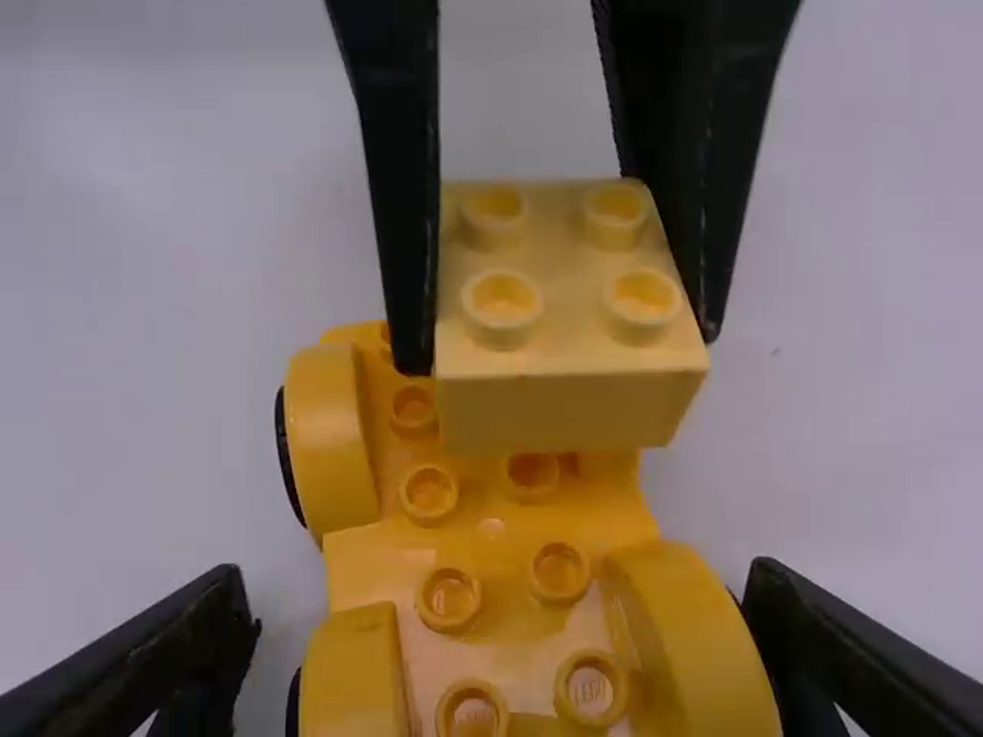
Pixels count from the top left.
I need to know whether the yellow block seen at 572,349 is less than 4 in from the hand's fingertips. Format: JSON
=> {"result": true}
